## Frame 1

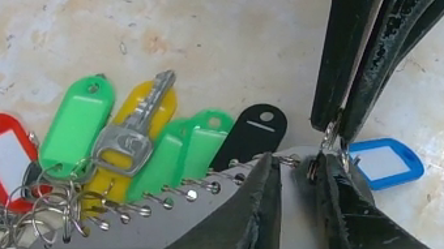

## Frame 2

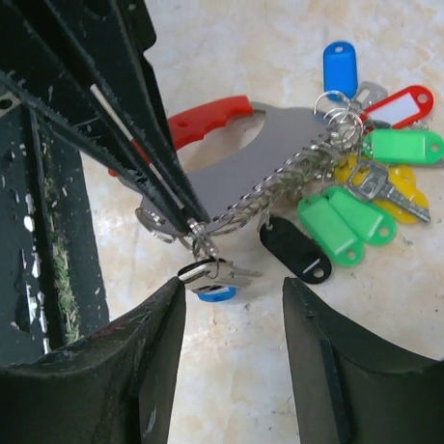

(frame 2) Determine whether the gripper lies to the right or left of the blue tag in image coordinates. left
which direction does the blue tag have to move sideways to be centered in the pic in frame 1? left
